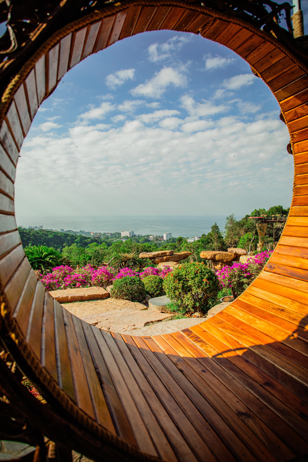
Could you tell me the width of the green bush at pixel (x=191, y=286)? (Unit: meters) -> Roughly 0.85 m
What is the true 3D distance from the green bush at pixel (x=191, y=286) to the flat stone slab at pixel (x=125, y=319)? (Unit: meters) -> Roughly 1.21 m
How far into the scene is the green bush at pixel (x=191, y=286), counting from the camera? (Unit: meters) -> Roughly 4.13 m
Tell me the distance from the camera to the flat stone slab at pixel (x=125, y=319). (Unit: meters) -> Roughly 3.42 m
